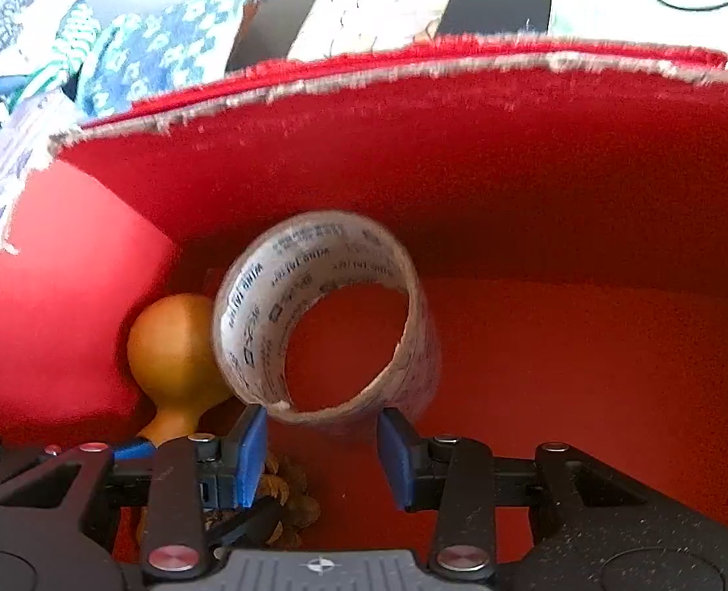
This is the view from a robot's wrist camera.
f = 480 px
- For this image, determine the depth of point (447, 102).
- around 12.1 cm
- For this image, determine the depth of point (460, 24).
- around 27.9 cm
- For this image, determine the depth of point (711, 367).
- around 17.3 cm
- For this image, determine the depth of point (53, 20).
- around 41.1 cm
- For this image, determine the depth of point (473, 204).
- around 16.6 cm
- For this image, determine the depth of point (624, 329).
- around 19.2 cm
